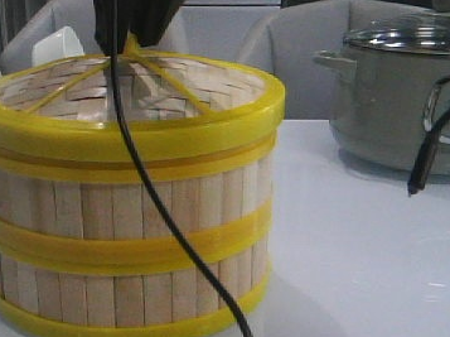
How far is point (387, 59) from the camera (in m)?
0.663
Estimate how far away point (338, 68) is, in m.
0.708
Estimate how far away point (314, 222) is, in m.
0.601
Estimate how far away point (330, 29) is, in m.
1.104
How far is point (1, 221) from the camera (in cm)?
39.7
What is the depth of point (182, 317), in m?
0.399
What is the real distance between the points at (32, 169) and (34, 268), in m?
0.066
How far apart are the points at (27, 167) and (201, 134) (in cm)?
10.5
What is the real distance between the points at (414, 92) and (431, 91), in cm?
1.8
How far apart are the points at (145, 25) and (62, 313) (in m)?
0.198
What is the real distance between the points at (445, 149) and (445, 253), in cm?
16.7
